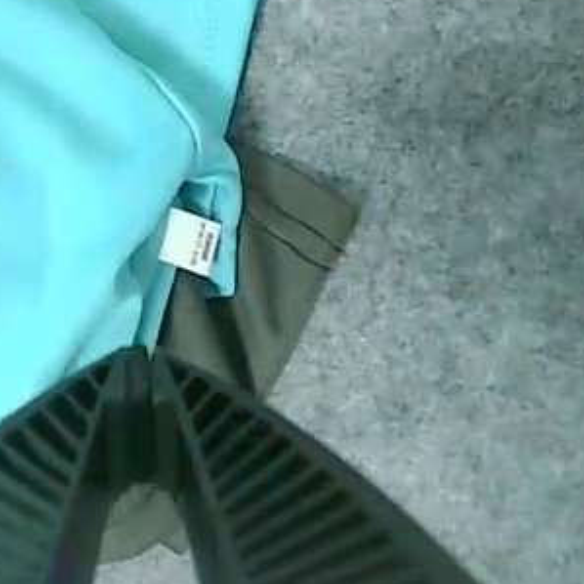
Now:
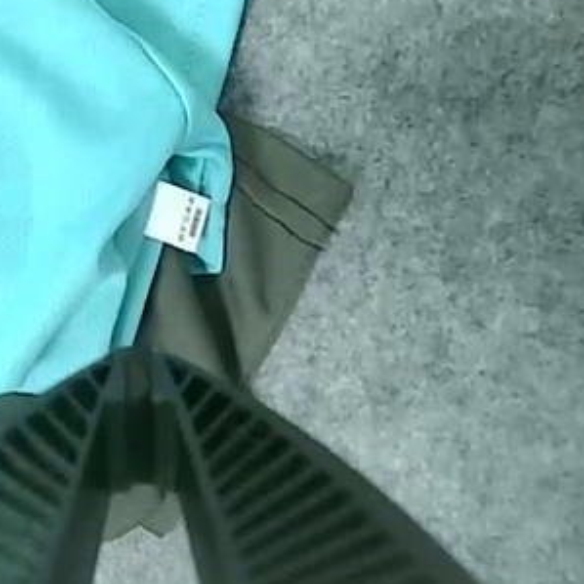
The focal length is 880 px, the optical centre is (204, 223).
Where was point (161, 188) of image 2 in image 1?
[174, 214]
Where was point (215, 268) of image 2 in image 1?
[228, 291]
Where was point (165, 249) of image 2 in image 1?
[178, 273]
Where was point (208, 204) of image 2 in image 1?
[218, 228]
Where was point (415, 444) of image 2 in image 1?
[427, 459]
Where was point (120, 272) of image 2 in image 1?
[135, 295]
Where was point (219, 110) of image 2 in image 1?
[228, 137]
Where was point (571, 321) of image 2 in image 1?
[576, 335]
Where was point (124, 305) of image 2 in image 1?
[140, 327]
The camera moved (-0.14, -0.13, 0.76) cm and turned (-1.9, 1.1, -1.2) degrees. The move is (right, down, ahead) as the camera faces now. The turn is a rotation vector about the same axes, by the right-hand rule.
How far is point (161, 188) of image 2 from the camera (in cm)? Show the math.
Match in image 1: (174, 214)
Lens distortion: small
Without the rotation = (174, 214) rotated by (1.9, -1.1, 1.2) degrees = (158, 184)
Shift in y = 184 - 188 = -4 px, too small to triangulate
Estimated depth ≈ 19.5 cm
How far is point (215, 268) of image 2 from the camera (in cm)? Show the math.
Match in image 1: (228, 291)
Lens distortion: small
Without the rotation = (228, 291) rotated by (1.9, -1.1, 1.2) degrees = (210, 262)
Shift in y = 262 - 268 = -6 px, too small to triangulate
Estimated depth ≈ 21.0 cm
